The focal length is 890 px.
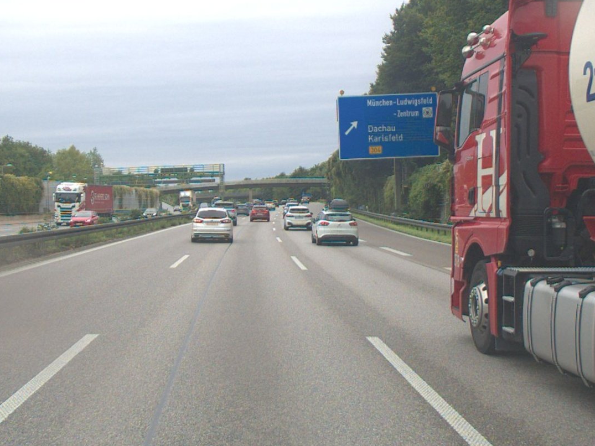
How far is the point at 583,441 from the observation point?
6.15 m

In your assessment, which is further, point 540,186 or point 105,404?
point 540,186

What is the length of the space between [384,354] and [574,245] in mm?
2445

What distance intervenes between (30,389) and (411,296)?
32.0 ft

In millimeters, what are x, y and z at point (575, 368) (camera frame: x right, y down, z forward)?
(2225, 1116, 7315)

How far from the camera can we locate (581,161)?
27.1 feet

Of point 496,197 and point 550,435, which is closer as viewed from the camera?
point 550,435

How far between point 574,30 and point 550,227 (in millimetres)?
1737

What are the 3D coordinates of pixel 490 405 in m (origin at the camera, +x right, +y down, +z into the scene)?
(1.54, 1.40, 7.28)

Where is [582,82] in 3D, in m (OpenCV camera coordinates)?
(2.59, -1.22, 8.25)

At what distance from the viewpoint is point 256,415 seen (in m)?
6.74

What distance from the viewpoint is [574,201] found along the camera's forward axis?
8208mm

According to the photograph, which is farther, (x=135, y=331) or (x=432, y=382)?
(x=135, y=331)

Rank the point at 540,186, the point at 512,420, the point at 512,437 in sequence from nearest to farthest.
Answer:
1. the point at 512,437
2. the point at 512,420
3. the point at 540,186

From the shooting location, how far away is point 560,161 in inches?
322

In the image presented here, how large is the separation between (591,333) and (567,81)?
242 centimetres

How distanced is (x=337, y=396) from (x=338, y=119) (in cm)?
6616

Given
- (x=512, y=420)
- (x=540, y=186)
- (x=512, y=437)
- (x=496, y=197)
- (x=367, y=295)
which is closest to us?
(x=512, y=437)

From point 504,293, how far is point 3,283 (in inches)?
461

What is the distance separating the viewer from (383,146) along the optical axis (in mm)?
73393

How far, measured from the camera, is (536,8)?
28.1 ft

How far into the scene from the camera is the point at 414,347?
402 inches

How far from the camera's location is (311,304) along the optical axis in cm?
1464
